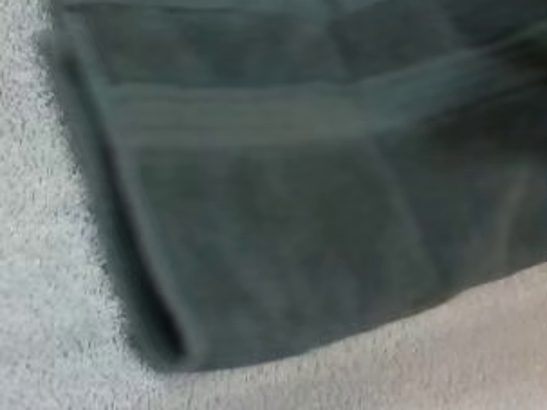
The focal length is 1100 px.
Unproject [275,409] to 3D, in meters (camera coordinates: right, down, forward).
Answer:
(0.001, 0.073, 0.394)

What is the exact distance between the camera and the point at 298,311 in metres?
0.413

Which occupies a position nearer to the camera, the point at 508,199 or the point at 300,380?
the point at 300,380

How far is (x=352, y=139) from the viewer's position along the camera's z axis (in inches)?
18.28

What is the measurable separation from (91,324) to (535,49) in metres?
0.283

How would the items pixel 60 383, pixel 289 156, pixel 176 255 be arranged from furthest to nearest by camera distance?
pixel 289 156 → pixel 176 255 → pixel 60 383

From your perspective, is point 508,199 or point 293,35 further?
point 508,199

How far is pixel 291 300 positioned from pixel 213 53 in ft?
0.323

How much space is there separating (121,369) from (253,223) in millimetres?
87

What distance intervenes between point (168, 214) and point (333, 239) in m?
0.083

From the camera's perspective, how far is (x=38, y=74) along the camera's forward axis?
1.162 feet

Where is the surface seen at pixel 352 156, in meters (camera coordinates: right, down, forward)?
(0.033, -0.020, 0.461)

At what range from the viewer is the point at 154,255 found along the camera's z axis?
369 millimetres

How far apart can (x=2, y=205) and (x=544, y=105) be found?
0.296 m

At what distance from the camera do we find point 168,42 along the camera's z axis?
1.321 ft

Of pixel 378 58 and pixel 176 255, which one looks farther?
pixel 378 58

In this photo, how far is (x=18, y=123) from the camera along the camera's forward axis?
34.3 cm

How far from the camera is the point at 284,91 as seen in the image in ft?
1.454

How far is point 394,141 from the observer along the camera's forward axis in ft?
1.579

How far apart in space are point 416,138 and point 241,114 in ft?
0.335

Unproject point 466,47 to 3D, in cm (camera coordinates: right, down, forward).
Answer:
(8.9, -7.2, 51.6)

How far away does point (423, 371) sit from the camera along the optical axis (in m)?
0.466

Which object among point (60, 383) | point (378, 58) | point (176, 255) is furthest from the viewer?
point (378, 58)
